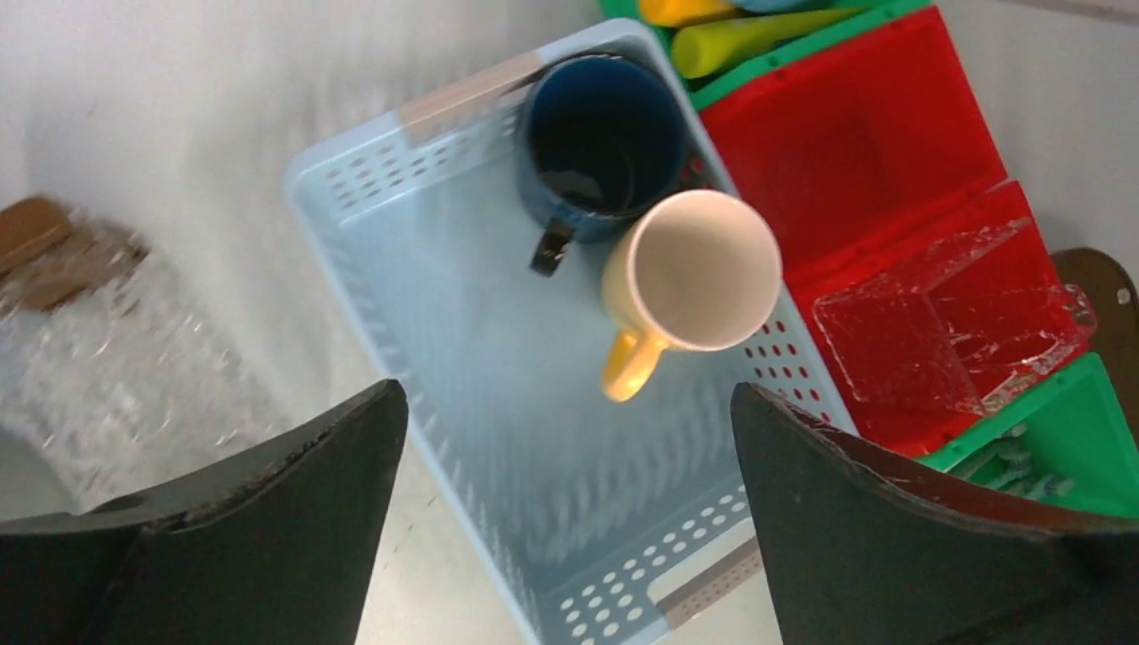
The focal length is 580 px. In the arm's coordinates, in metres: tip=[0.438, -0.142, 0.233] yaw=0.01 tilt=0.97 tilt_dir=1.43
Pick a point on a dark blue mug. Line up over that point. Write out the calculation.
Dark blue mug: at (605, 141)
Where the gripper would land: (500, 384)
Offset right in the picture ≈ 0.065 m
Offset up in the picture ≈ 0.152 m
Picture right, in the arm's axes = (cos(yaw), sin(yaw)) = (cos(0.01), sin(0.01)) = (1.000, 0.010)
Picture up, in the arm's axes = (-sin(yaw), cos(yaw)) = (-0.010, 1.000)
Move = offset right · picture right + offset up · picture up = 0.065 · (1.000, 0.010) + 0.152 · (-0.010, 1.000) = (0.063, 0.153) m
New position = tip + move = (0.438, -0.142) + (0.063, 0.153) = (0.501, 0.011) m
Length of the move = √(0.063² + 0.153²) = 0.165 m
Lined up before the move (within 0.02 m)? 0.165 ≥ 0.02, so no
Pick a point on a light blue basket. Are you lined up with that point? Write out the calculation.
Light blue basket: at (443, 403)
Where the gripper would land: (500, 384)
Offset right in the picture ≈ -0.034 m
Offset up in the picture ≈ -0.012 m
Picture right, in the arm's axes = (cos(yaw), sin(yaw)) = (cos(0.01), sin(0.01)) = (1.000, 0.010)
Picture up, in the arm's axes = (-sin(yaw), cos(yaw)) = (-0.010, 1.000)
Move = offset right · picture right + offset up · picture up = -0.034 · (1.000, 0.010) + (-0.012) · (-0.010, 1.000) = (-0.034, -0.012) m
New position = tip + move = (0.438, -0.142) + (-0.034, -0.012) = (0.404, -0.154) m
Length of the move = √((-0.034)² + (-0.012)²) = 0.036 m
Lined up (within 0.02 m)? 0.036 ≥ 0.02, so no
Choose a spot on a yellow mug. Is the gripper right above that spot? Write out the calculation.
Yellow mug: at (707, 269)
Where the gripper would land: (500, 384)
Offset right in the picture ≈ 0.117 m
Offset up in the picture ≈ 0.067 m
Picture right, in the arm's axes = (cos(yaw), sin(yaw)) = (cos(0.01), sin(0.01)) = (1.000, 0.010)
Picture up, in the arm's axes = (-sin(yaw), cos(yaw)) = (-0.010, 1.000)
Move = offset right · picture right + offset up · picture up = 0.117 · (1.000, 0.010) + 0.067 · (-0.010, 1.000) = (0.116, 0.068) m
New position = tip + move = (0.438, -0.142) + (0.116, 0.068) = (0.554, -0.074) m
Length of the move = √(0.116² + 0.068²) = 0.134 m
Lined up (within 0.02 m)? 0.134 ≥ 0.02, so no
